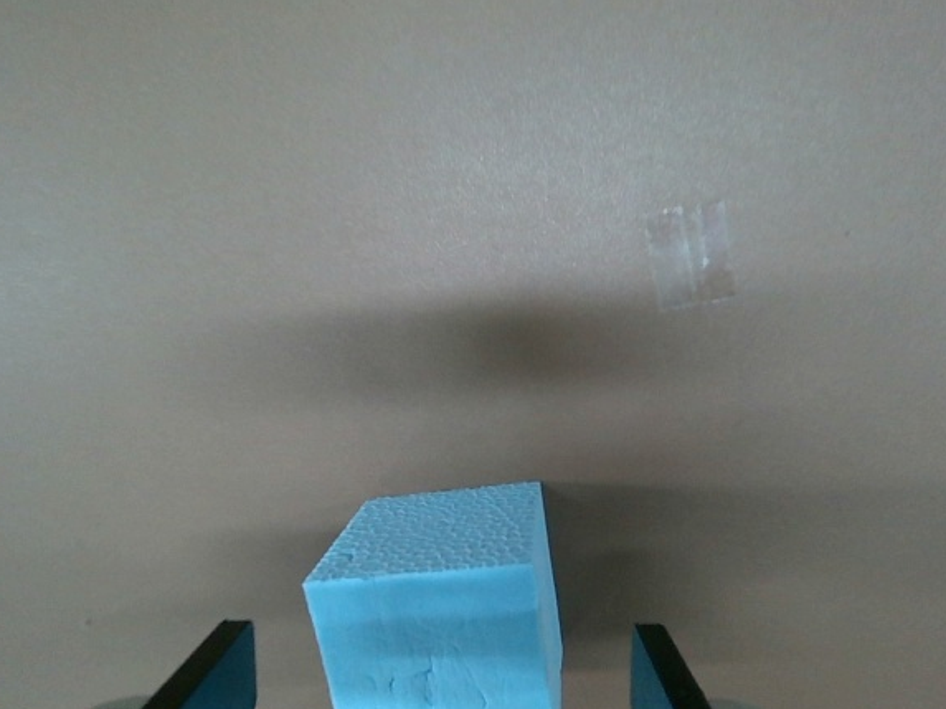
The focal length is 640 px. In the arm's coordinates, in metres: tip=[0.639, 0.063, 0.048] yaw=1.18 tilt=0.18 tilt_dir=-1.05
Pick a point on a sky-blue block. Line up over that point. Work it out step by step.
Sky-blue block: at (431, 597)
Where the gripper would land: (445, 636)
Error right in the image ≈ -0.001 m
Error up in the image ≈ 0.017 m
Image right, in the arm's axes = (cos(yaw), sin(yaw)) = (cos(1.18), sin(1.18)) = (0.381, 0.925)
Image up, in the arm's axes = (-sin(yaw), cos(yaw)) = (-0.925, 0.381)
Move = error right × image right + error up × image up = -0.001 × (0.381, 0.925) + 0.017 × (-0.925, 0.381) = (-0.016, 0.006) m
New position = tip + move = (0.639, 0.063) + (-0.016, 0.006) = (0.623, 0.069) m
Length of the move = √((-0.016)² + 0.006²) = 0.017 m
Lined up already (within 0.02 m)? 0.017 < 0.02, so yes
